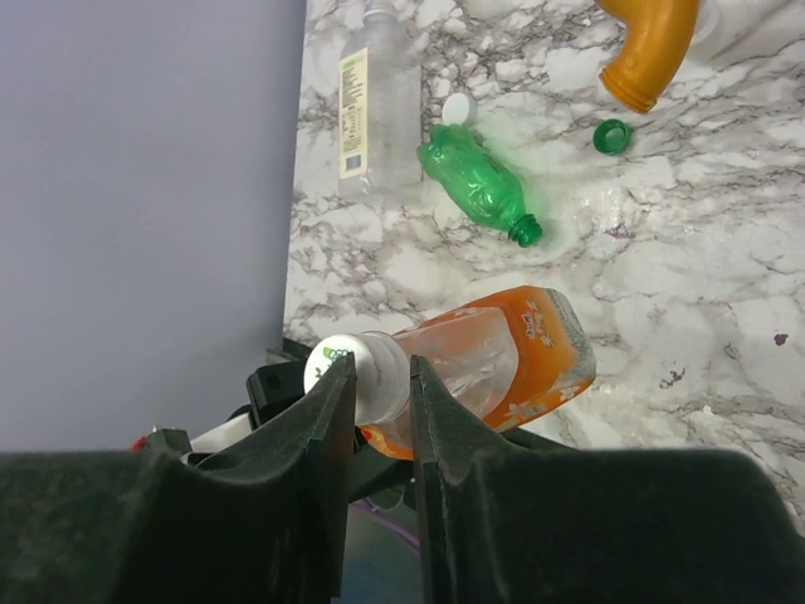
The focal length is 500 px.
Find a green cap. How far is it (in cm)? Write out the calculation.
Pixel: (613, 134)
Edges: (599, 124), (624, 149)
Apparent size = sqrt((624 - 599)^2 + (149 - 124)^2) = 35 px
Actual size: about 3.2 cm
Distance from the camera = focal length * actual size / apparent size = 500 * 3.2 / 35 = 45.7 cm
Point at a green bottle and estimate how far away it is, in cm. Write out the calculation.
Pixel: (478, 189)
Edges: (430, 133), (535, 241)
Apparent size = sqrt((535 - 430)^2 + (241 - 133)^2) = 151 px
Actual size: about 15.8 cm
Distance from the camera = focal length * actual size / apparent size = 500 * 15.8 / 151 = 52.3 cm
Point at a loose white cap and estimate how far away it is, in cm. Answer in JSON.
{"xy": [455, 110], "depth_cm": 54.7}
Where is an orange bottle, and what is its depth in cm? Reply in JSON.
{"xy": [503, 359], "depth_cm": 19.4}
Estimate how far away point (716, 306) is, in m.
0.39
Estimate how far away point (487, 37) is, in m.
0.53
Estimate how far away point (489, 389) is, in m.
0.19
